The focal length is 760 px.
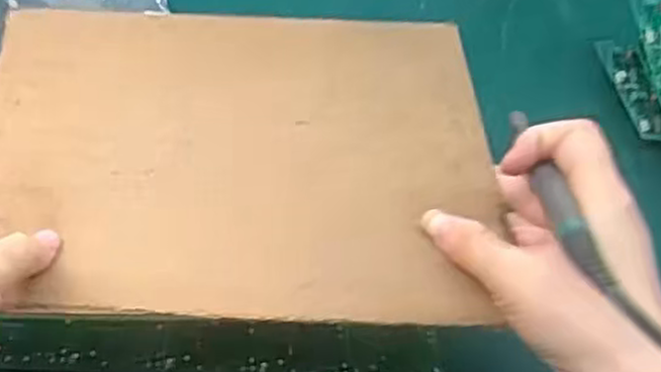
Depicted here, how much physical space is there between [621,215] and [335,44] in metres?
0.171

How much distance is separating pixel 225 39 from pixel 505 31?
275 millimetres

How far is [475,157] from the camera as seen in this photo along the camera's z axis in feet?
1.302

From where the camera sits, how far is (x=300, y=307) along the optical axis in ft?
1.081

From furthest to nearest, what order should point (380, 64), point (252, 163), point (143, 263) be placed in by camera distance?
point (380, 64) → point (252, 163) → point (143, 263)

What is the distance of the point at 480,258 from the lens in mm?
332

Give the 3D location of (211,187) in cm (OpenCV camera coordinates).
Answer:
(-5.7, 0.1, 36.1)

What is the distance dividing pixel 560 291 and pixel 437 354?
4.00 inches

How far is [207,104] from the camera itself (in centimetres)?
38.5

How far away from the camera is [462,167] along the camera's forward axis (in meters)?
0.389

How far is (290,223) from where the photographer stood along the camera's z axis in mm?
353

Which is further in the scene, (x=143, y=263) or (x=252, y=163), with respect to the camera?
(x=252, y=163)

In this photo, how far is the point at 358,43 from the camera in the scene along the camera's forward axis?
16.66 inches

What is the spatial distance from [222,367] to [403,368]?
3.48 inches

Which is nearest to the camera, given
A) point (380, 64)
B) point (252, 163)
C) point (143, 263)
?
point (143, 263)

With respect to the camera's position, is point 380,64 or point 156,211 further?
point 380,64

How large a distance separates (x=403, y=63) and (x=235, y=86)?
3.66 inches

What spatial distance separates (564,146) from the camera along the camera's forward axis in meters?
0.351

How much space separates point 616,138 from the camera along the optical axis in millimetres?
544

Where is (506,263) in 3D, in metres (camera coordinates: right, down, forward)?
(0.069, 0.032, 0.320)

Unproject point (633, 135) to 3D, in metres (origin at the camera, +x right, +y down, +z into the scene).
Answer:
(0.194, -0.031, 0.538)

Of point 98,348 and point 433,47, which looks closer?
point 98,348

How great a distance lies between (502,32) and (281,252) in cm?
33.6
